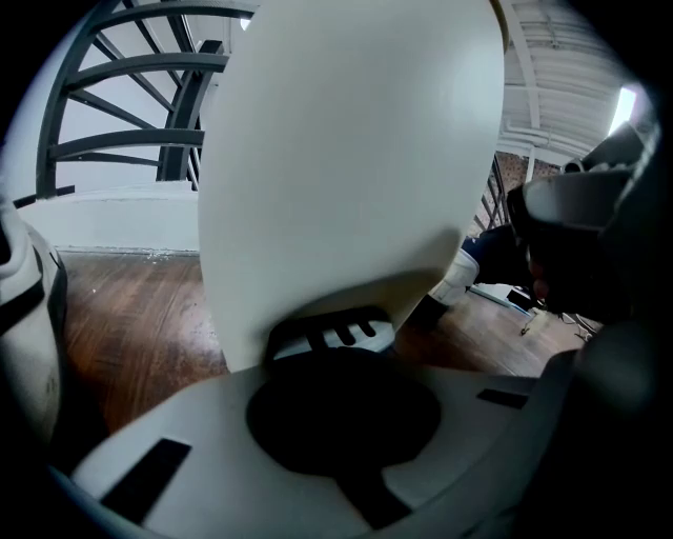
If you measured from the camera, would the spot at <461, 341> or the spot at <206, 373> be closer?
the spot at <206, 373>

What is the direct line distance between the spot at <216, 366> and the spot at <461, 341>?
309 mm

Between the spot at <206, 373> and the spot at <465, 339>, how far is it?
331 mm

